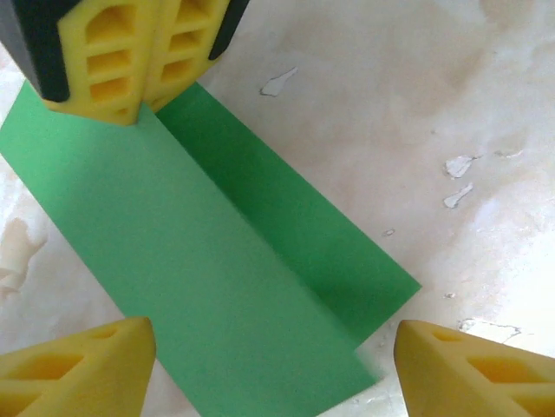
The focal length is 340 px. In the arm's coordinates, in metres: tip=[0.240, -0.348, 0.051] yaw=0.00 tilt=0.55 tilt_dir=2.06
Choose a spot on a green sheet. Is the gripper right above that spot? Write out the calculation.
Green sheet: at (343, 267)
Going straight down, the gripper lands at: (302, 303)
Gap right in the picture ≈ 0.015 m
Gap up in the picture ≈ 0.015 m
Picture right, in the arm's axes = (cos(yaw), sin(yaw)) = (cos(0.00), sin(0.00)) = (1.000, 0.000)
Picture up, in the arm's axes = (-sin(yaw), cos(yaw)) = (0.000, 1.000)
Move = gap right × picture right + gap up × picture up = 0.015 × (1.000, 0.000) + 0.015 × (0.000, 1.000) = (0.015, 0.015) m
New position = tip + move = (0.240, -0.348) + (0.015, 0.015) = (0.255, -0.333) m
Distance to move = √(0.015² + 0.015²) = 0.021 m
Lined up (within 0.02 m)? 0.021 ≥ 0.02, so no
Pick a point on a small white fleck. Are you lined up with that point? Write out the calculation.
Small white fleck: at (274, 86)
Going straight down, the gripper lands at: (302, 303)
Gap right in the picture ≈ -0.011 m
Gap up in the picture ≈ 0.084 m
Picture right, in the arm's axes = (cos(yaw), sin(yaw)) = (cos(0.00), sin(0.00)) = (1.000, 0.000)
Picture up, in the arm's axes = (-sin(yaw), cos(yaw)) = (0.000, 1.000)
Move = gap right × picture right + gap up × picture up = -0.011 × (1.000, 0.000) + 0.084 × (0.000, 1.000) = (-0.011, 0.084) m
New position = tip + move = (0.240, -0.348) + (-0.011, 0.084) = (0.229, -0.264) m
Distance to move = √((-0.011)² + 0.084²) = 0.085 m
Lined up (within 0.02 m)? 0.085 ≥ 0.02, so no
